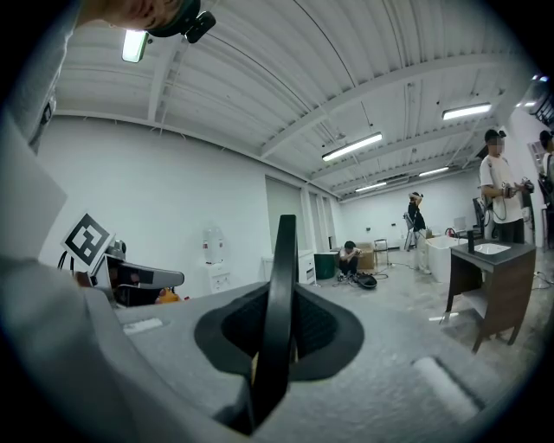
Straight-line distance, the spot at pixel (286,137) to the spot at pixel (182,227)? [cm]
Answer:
207.3
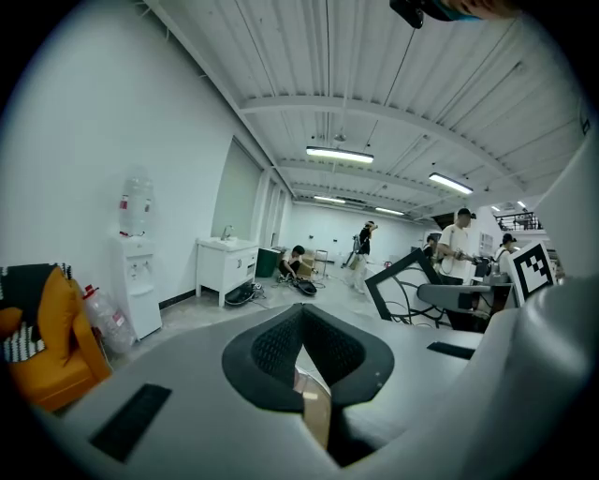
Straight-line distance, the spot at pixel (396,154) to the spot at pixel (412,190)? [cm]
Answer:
197.0
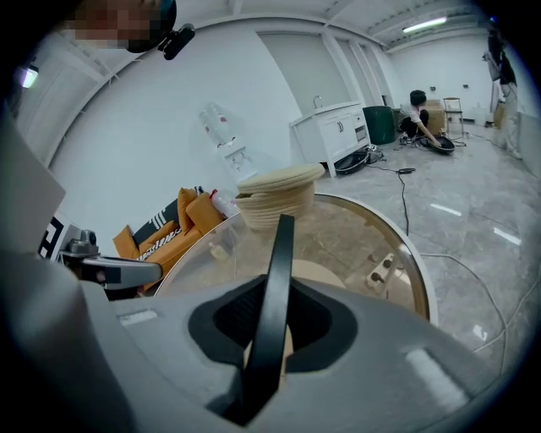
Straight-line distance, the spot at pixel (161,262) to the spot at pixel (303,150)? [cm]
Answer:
210.4
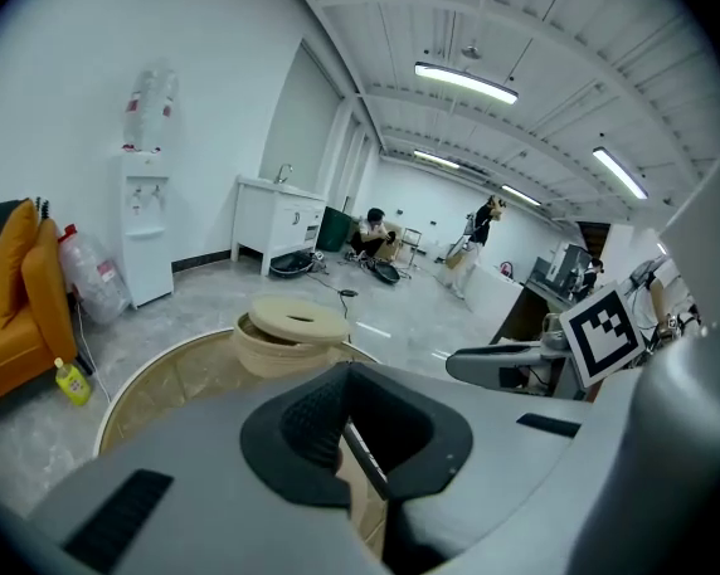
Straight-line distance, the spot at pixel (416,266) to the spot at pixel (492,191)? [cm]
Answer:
339.3
